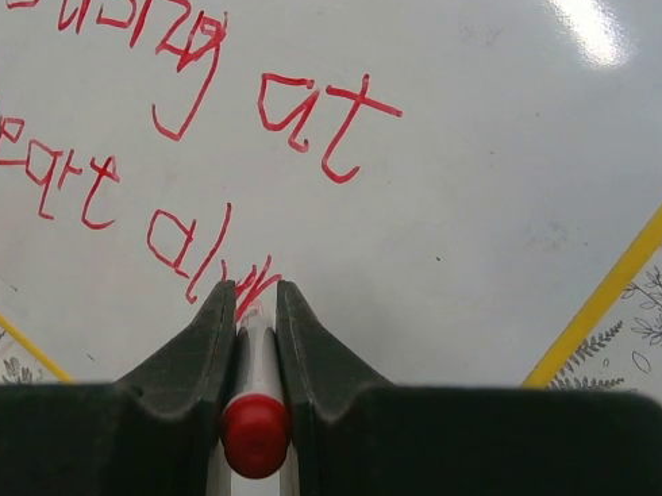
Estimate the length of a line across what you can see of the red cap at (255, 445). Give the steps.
True span ≈ 1.2 cm
Endpoints: (255, 395), (255, 477)
Apparent span = 477 - 395 = 82 px
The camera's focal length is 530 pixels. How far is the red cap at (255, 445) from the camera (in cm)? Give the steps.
Depth = focal length * true span / apparent span = 530 * 1.2 / 82 = 7.8 cm
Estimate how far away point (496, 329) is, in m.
0.183
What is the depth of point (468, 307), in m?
0.186
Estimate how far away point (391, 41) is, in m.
0.182
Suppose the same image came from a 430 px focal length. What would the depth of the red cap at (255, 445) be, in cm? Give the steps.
Depth = focal length * true span / apparent span = 430 * 1.2 / 82 = 6.3 cm
